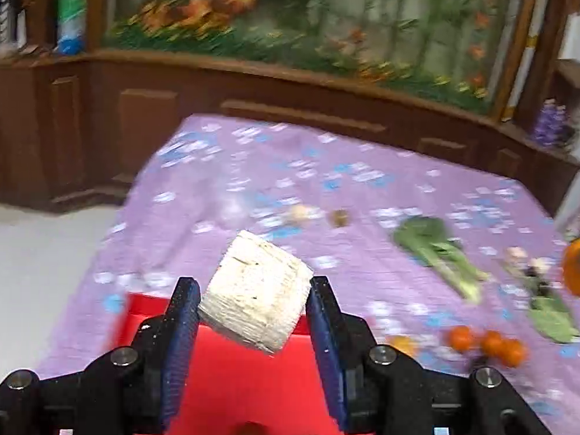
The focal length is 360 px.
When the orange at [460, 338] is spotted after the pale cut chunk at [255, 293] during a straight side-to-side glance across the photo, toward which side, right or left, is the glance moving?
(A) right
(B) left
A
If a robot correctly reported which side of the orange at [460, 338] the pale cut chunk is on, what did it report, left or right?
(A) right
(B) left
B
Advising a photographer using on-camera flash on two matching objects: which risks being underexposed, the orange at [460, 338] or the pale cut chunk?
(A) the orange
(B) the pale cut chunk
A
